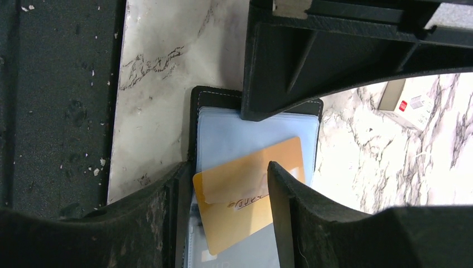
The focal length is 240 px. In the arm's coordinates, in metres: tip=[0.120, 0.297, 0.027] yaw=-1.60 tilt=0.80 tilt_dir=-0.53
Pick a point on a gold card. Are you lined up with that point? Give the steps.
Gold card: at (230, 185)
Going straight down, the gripper lands at: (226, 164)
Offset right in the picture ≈ 0.002 m
Offset up in the picture ≈ -0.015 m
Picture right, in the arm's axes = (cos(yaw), sin(yaw)) = (cos(-1.60), sin(-1.60)) = (-0.029, -1.000)
Picture up, in the arm's axes = (-sin(yaw), cos(yaw)) = (1.000, -0.029)
Move = offset right · picture right + offset up · picture up = 0.002 · (-0.029, -1.000) + (-0.015) · (1.000, -0.029) = (-0.015, -0.002) m
Target = tip + move = (0.120, 0.297) + (-0.015, -0.002) = (0.105, 0.295) m
Length of the move = √((-0.015)² + (-0.002)²) = 0.015 m
Lined up (within 0.02 m)? 0.015 < 0.02, so yes
